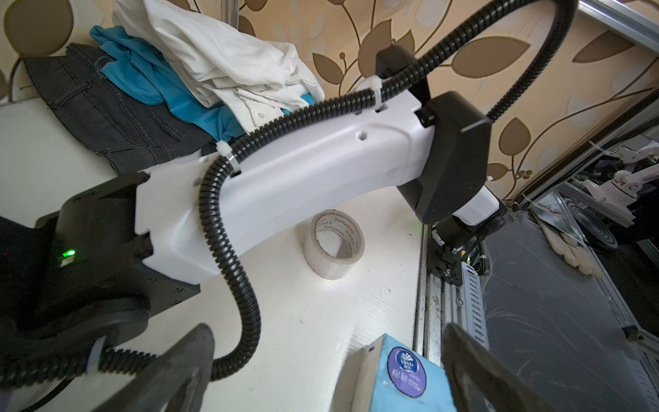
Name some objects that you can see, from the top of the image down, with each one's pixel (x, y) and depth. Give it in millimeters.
1. blue shirt: [139, 70]; 386 mm
2. white shirt: [257, 79]; 399 mm
3. clear tape roll: [328, 266]; 337 mm
4. blue tissue box: [392, 377]; 246 mm

